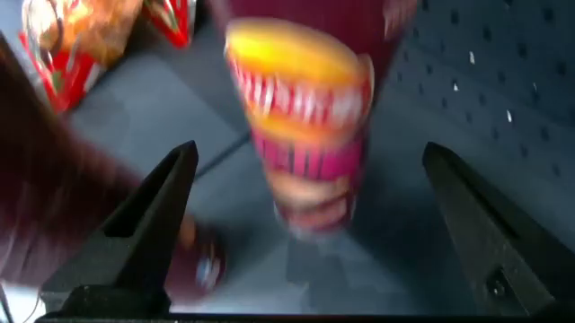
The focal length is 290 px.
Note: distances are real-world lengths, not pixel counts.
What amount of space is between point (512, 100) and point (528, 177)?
0.064m

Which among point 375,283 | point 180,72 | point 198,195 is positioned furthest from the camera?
point 180,72

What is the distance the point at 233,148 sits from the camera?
0.273m

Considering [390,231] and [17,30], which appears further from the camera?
[17,30]

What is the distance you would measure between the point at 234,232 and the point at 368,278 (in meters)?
0.104

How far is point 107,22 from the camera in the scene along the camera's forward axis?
31.1 centimetres

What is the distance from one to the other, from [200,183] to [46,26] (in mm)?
225

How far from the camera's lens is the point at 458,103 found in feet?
0.850

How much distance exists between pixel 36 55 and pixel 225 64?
0.615ft

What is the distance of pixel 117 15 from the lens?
12.26 inches

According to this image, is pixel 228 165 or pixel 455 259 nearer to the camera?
pixel 455 259

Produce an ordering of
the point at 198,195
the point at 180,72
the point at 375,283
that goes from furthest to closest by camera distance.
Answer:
1. the point at 180,72
2. the point at 198,195
3. the point at 375,283

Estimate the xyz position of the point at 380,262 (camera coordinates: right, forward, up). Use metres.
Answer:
(0.067, 0.213, -0.071)

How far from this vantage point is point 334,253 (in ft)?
0.716

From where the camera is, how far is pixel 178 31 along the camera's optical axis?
34.6cm

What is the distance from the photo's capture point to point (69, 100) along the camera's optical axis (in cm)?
31.7

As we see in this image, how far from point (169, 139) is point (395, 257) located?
0.730ft

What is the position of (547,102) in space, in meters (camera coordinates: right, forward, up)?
(0.183, 0.210, 0.043)

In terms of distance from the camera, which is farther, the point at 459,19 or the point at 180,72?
the point at 180,72

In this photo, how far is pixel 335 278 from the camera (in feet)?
0.688

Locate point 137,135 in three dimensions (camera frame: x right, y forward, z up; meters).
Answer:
(-0.146, 0.289, 0.028)

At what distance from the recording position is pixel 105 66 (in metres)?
0.339

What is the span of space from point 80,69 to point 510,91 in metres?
0.405
